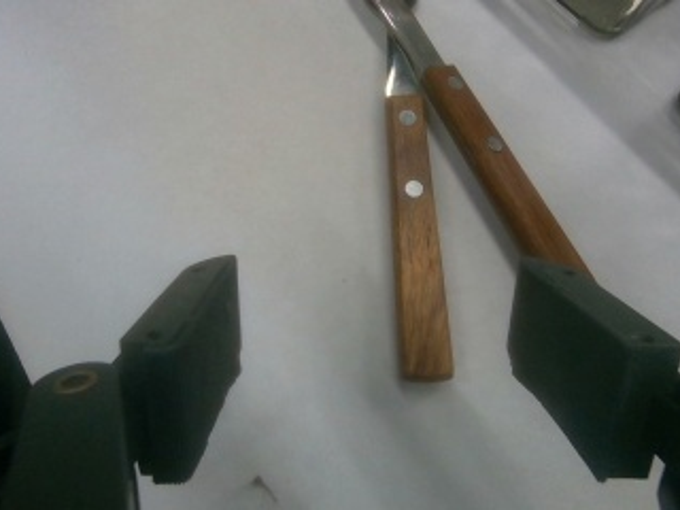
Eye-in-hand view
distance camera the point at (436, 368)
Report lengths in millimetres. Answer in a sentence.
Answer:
From where the picture was taken, the point at (436, 368) is about 138 millimetres away.
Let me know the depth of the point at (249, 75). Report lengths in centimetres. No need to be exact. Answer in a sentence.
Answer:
Relative to the camera, the point at (249, 75) sits at a depth of 18 centimetres.
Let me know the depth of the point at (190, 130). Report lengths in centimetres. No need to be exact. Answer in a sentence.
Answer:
From where the picture was taken, the point at (190, 130) is about 17 centimetres away.
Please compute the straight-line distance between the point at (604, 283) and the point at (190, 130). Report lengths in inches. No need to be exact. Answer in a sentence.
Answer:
The straight-line distance between the point at (604, 283) and the point at (190, 130) is 6 inches.
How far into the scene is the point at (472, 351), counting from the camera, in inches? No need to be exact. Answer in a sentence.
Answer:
The point at (472, 351) appears at a camera distance of 6 inches.
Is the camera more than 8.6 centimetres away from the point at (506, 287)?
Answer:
yes
